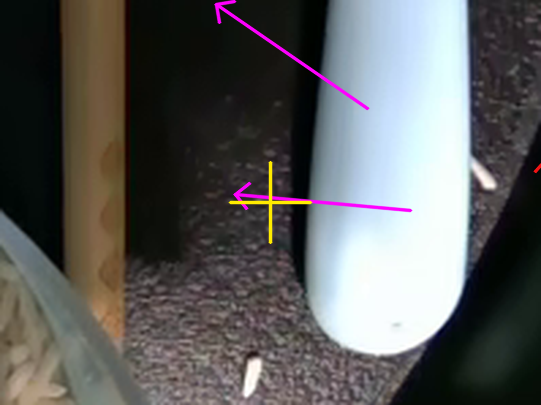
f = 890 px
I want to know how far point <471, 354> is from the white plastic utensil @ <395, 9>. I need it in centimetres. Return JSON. {"value_cm": 5.2}
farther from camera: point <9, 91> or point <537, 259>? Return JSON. {"value": "point <537, 259>"}
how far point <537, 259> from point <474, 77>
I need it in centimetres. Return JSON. {"value_cm": 2.7}
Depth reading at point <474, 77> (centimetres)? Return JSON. {"value_cm": 12.1}
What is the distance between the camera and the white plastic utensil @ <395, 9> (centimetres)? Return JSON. {"value_cm": 10.8}
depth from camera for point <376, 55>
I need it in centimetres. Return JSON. {"value_cm": 11.0}
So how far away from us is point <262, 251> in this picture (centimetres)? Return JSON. {"value_cm": 12.0}
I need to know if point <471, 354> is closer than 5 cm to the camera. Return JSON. {"value": false}
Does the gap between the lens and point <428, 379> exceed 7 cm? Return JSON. {"value": true}
